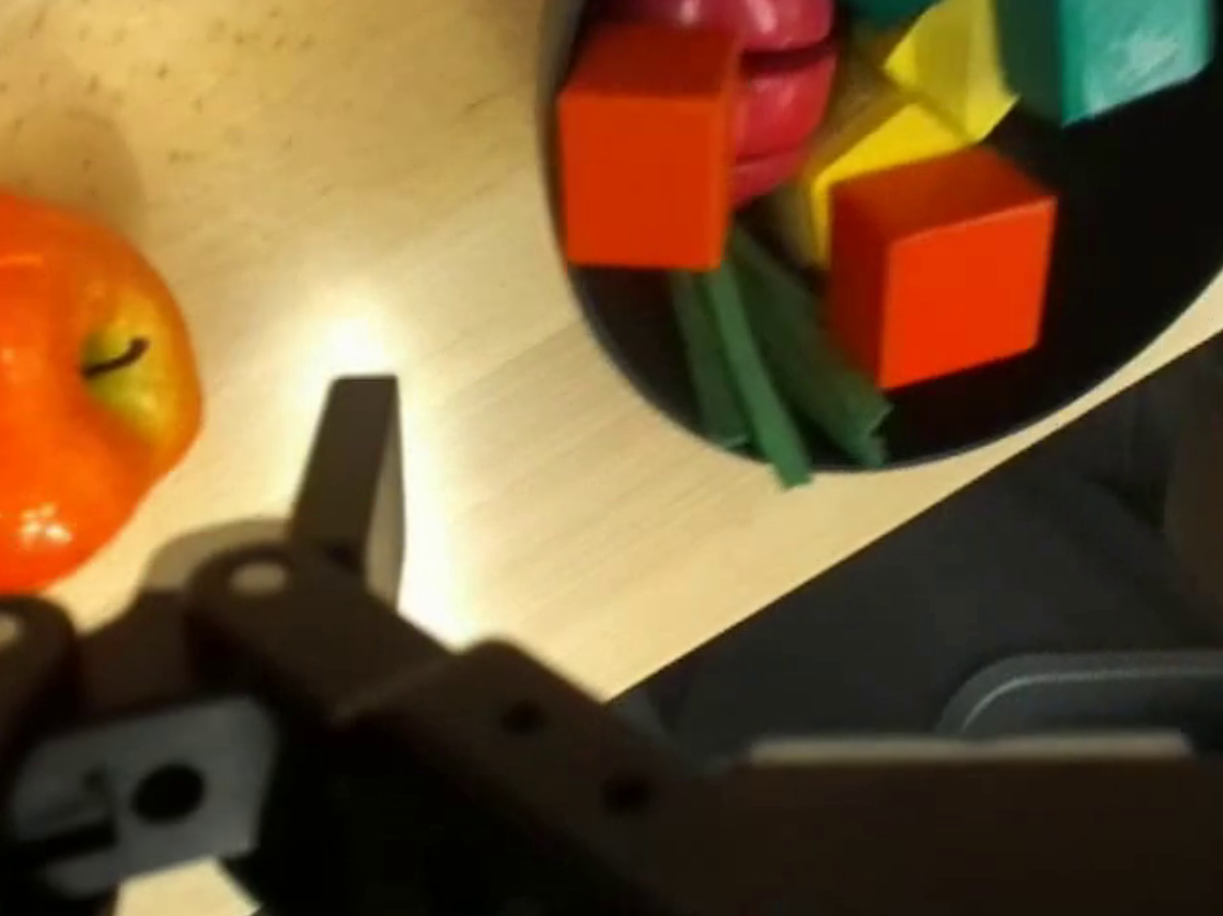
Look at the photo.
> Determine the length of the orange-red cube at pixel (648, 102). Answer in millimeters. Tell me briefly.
Around 47mm, longest side.
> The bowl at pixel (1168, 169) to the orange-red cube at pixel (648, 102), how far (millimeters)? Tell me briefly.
roughly 140mm
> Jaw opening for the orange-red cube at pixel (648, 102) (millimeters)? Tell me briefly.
About 30mm.
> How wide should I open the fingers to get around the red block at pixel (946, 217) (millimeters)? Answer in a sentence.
It measures about 47mm.
